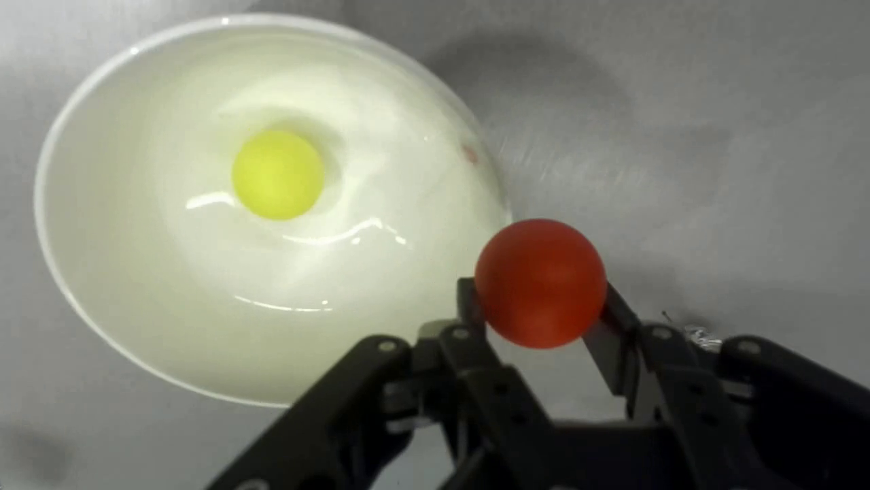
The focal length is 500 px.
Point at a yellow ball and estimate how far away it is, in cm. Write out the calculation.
Location: (279, 164)
Endpoints: (238, 152), (317, 197)
Size in the image = √((317 - 238)² + (197 - 152)²) = 91 px
Real size ≈ 3.5 cm
Distance = focal length · real size / size in the image = 500 · 3.5 / 91 = 19.2 cm
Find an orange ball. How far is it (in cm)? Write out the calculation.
Location: (539, 271)
Endpoints: (524, 221), (558, 345)
Size in the image = √((558 - 524)² + (345 - 221)²) = 129 px
Real size ≈ 3.7 cm
Distance = focal length · real size / size in the image = 500 · 3.7 / 129 = 14.3 cm
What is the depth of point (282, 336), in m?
0.256
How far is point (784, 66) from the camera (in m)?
0.259
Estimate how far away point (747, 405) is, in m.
0.116
